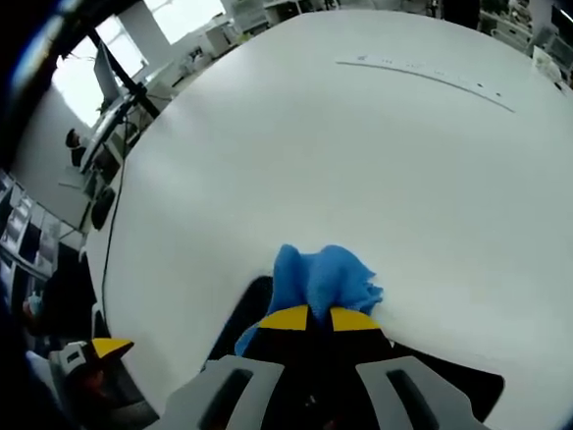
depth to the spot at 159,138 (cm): 36.2
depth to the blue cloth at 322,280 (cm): 10.8
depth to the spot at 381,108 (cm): 19.4
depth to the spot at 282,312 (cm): 9.8
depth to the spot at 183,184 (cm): 24.8
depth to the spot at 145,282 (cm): 20.5
